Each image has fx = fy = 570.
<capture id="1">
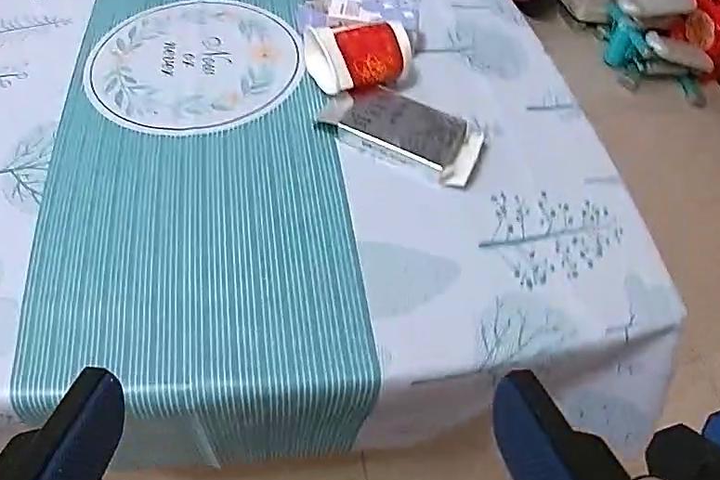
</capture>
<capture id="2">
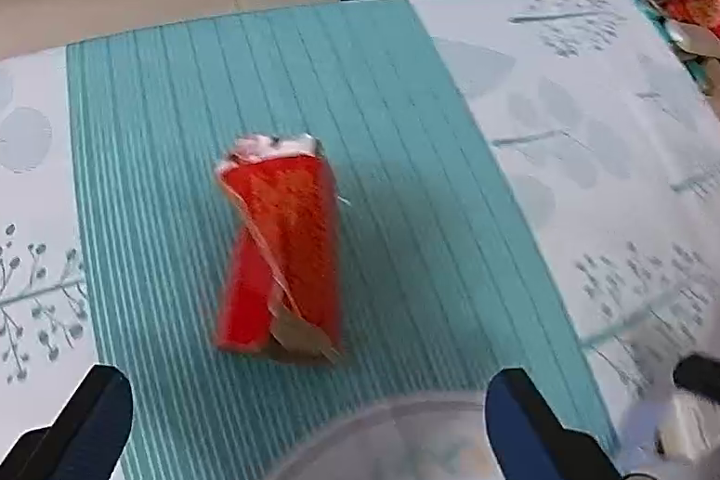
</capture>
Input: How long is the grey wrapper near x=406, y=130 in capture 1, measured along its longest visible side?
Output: around 12.5 cm
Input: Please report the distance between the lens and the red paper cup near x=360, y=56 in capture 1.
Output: around 46.0 cm
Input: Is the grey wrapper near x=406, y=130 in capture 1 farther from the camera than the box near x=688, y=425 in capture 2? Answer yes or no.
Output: yes
